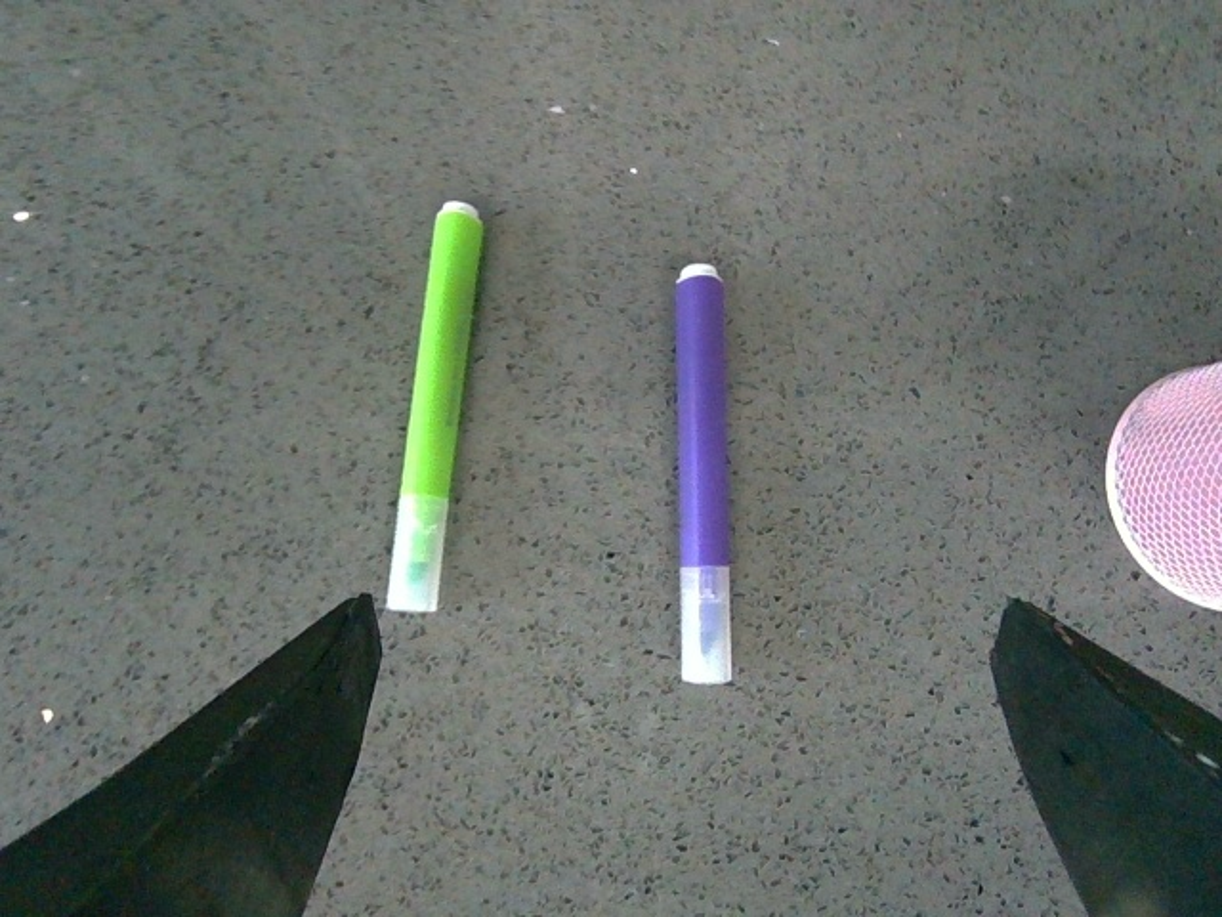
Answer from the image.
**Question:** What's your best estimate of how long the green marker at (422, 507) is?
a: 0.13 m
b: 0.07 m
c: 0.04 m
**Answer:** a

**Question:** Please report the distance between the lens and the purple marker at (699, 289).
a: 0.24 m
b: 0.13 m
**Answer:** a

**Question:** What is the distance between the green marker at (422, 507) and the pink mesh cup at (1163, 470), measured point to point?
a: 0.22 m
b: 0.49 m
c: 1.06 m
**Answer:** a

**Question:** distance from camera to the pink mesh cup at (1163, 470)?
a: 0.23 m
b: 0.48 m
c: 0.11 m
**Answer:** a

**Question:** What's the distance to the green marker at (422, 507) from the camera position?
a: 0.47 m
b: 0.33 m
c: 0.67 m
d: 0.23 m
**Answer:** d

